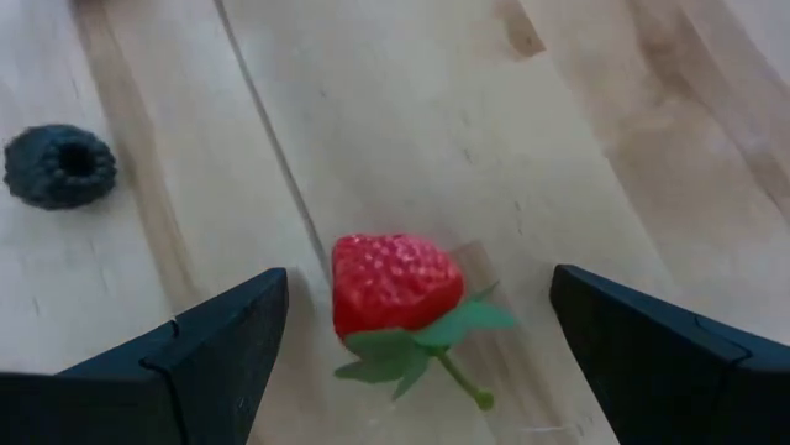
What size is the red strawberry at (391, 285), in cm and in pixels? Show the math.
Actual size ≈ 2.9 cm
Endpoints: (334, 287), (462, 284)
Apparent size = √((462 − 334)² + (287 − 284)²) = 128 px
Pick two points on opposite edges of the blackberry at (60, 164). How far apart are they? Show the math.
Actual size ≈ 2.2 cm
Endpoints: (60, 125), (60, 208)
Apparent size = 208 − 125 = 83 px
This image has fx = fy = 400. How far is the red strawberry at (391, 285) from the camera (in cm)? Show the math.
Distance from the camera = focal length × actual size ÷ apparent size = 400 × 2.9 ÷ 128 = 9.1 cm
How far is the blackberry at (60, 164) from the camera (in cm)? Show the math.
Distance from the camera = focal length × actual size ÷ apparent size = 400 × 2.2 ÷ 83 = 10.6 cm
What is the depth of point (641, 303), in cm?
8.4
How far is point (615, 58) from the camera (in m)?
0.12
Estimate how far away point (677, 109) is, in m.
0.12
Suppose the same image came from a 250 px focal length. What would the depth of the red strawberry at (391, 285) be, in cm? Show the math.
Distance from the camera = focal length × actual size ÷ apparent size = 250 × 2.9 ÷ 128 = 5.7 cm
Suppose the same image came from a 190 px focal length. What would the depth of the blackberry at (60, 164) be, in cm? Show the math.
Distance from the camera = focal length × actual size ÷ apparent size = 190 × 2.2 ÷ 83 = 5.0 cm
